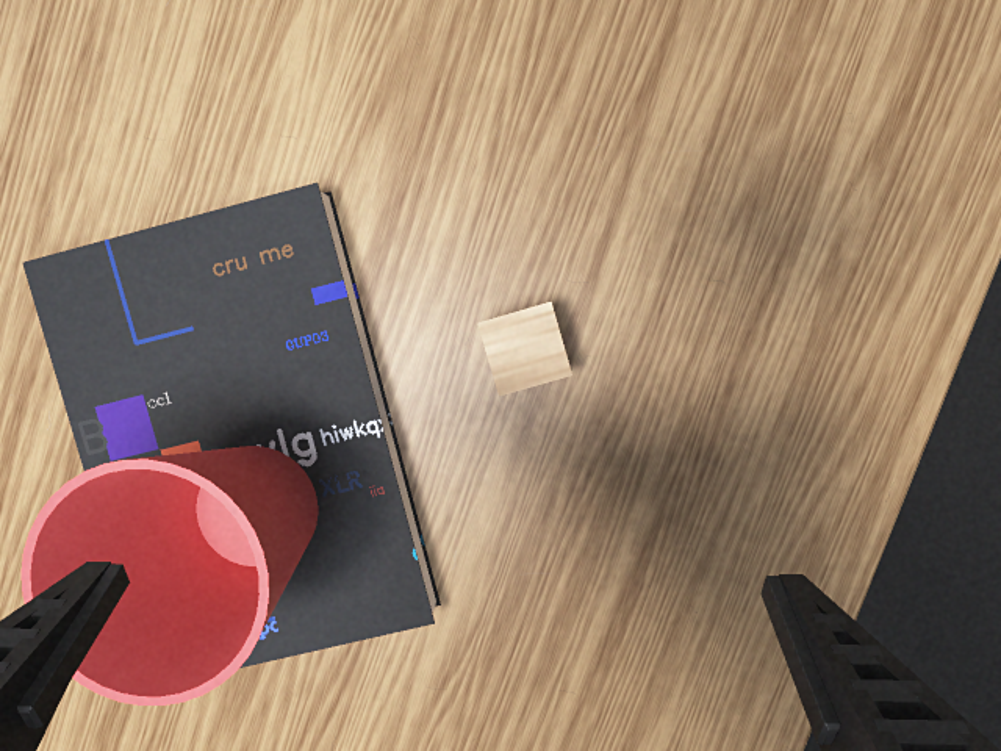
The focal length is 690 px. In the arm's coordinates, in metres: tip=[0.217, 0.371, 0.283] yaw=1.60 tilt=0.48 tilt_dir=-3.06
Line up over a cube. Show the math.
Cube: at (524, 349)
Where the gripper would land: (500, 410)
Error right in the image ≈ 0.011 m
Error up in the image ≈ 0.029 m
Image right, in the arm's axes = (cos(yaw), sin(yaw)) = (cos(1.60), sin(1.60)) = (-0.029, 1.000)
Image up, in the arm's axes = (-sin(yaw), cos(yaw)) = (-1.000, -0.029)
Move = error right × image right + error up × image up = 0.011 × (-0.029, 1.000) + 0.029 × (-1.000, -0.029) = (-0.029, 0.010) m
Target = tip + move = (0.217, 0.371) + (-0.029, 0.010) = (0.188, 0.381) m
Length of the move = √((-0.029)² + 0.010²) = 0.031 m
Lined up to begin with (within 0.02 m)? 0.031 ≥ 0.02, so no
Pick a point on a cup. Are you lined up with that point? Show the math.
Cup: at (177, 562)
Where the gripper would land: (500, 410)
Error right in the image ≈ -0.127 m
Error up in the image ≈ -0.057 m
Image right, in the arm's axes = (cos(yaw), sin(yaw)) = (cos(1.60), sin(1.60)) = (-0.029, 1.000)
Image up, in the arm's axes = (-sin(yaw), cos(yaw)) = (-1.000, -0.029)
Move = error right × image right + error up × image up = -0.127 × (-0.029, 1.000) + (-0.057) × (-1.000, -0.029) = (0.061, -0.125) m
Target = tip + move = (0.217, 0.371) + (0.061, -0.125) = (0.278, 0.246) m
Length of the move = √(0.061² + (-0.125)²) = 0.139 m
Lined up (within 0.02 m)? 0.139 ≥ 0.02, so no
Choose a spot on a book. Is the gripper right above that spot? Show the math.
Book: at (249, 373)
Where the gripper would land: (500, 410)
Error right in the image ≈ -0.107 m
Error up in the image ≈ 0.017 m
Image right, in the arm's axes = (cos(yaw), sin(yaw)) = (cos(1.60), sin(1.60)) = (-0.029, 1.000)
Image up, in the arm's axes = (-sin(yaw), cos(yaw)) = (-1.000, -0.029)
Move = error right × image right + error up × image up = -0.107 × (-0.029, 1.000) + 0.017 × (-1.000, -0.029) = (-0.014, -0.107) m
Target = tip + move = (0.217, 0.371) + (-0.014, -0.107) = (0.203, 0.264) m
Length of the move = √((-0.014)² + (-0.107)²) = 0.108 m
Lined up (within 0.02 m)? 0.108 ≥ 0.02, so no
